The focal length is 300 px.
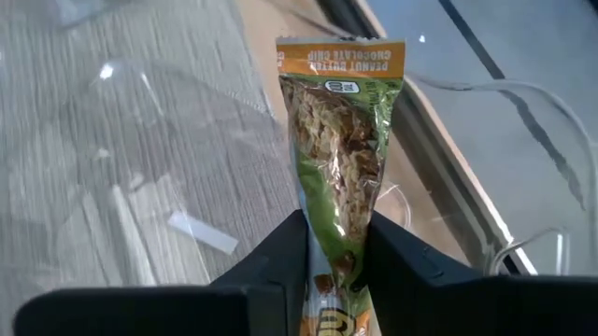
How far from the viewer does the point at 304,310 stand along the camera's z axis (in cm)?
9.0

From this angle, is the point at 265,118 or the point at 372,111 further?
the point at 265,118

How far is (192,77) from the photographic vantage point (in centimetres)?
20.5

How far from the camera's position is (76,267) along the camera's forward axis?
6.13 inches

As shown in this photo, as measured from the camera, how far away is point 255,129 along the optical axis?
20.2 centimetres

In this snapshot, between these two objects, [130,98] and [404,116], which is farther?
[404,116]

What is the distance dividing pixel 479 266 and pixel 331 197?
16.5 centimetres

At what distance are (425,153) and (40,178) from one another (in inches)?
9.31

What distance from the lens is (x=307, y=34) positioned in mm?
236

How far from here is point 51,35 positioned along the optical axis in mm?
196

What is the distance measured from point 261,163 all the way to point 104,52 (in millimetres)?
128

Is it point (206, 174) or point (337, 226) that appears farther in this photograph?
point (206, 174)

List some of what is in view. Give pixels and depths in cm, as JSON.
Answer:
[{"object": "green-tan bar", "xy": [341, 160], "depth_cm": 8.9}]

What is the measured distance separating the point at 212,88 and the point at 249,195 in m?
0.08

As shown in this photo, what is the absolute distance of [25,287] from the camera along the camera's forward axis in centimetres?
14.9

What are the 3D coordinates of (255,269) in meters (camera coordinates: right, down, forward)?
(-0.010, 0.021, 0.065)

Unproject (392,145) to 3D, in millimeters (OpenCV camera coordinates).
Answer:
(63, -17, 217)

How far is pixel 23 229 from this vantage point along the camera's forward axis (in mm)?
157
